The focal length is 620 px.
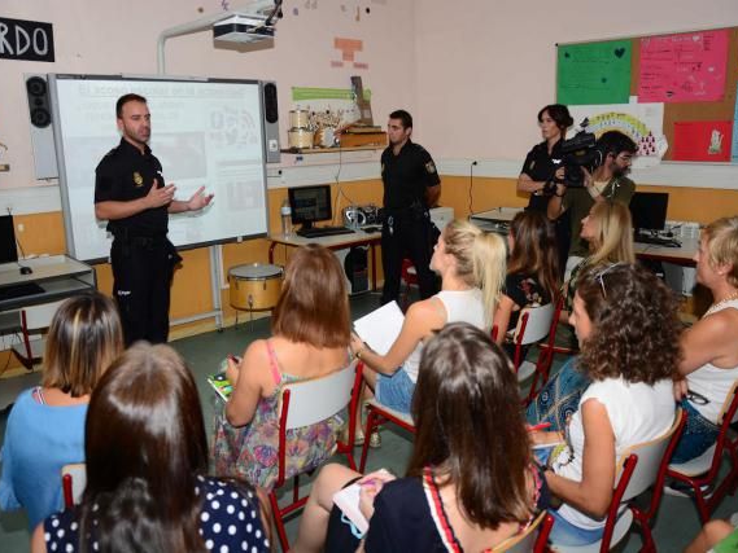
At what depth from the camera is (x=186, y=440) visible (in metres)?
1.09

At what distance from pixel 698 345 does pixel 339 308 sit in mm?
1200

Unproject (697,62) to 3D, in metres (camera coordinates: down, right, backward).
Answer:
(-1.53, 2.35, -4.45)

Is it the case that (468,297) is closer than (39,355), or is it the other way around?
(468,297)

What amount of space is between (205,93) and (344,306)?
10.0 feet

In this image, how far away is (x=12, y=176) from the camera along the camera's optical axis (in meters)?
3.85

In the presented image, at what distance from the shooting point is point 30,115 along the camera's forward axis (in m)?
3.76

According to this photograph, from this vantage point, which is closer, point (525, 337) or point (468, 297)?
point (468, 297)

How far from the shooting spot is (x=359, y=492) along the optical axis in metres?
1.47

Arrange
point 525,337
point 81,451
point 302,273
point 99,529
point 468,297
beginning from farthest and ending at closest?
point 525,337
point 468,297
point 302,273
point 81,451
point 99,529

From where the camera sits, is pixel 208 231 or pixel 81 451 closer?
pixel 81 451

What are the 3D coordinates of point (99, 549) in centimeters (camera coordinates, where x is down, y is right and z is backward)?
(45, -45, -101)

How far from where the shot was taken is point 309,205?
531cm

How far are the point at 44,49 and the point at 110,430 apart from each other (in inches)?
144

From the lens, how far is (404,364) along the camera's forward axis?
95.3 inches

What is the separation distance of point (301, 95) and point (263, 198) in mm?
1009

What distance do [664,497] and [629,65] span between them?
3.41 meters

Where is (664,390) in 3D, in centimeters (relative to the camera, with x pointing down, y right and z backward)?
(31, 80, -169)

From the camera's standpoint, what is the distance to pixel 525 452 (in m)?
1.23

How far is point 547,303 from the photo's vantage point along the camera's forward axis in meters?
2.91

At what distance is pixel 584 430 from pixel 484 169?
454cm

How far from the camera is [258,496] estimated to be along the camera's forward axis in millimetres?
1239

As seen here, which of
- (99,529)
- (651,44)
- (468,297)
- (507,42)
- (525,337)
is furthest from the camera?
(507,42)
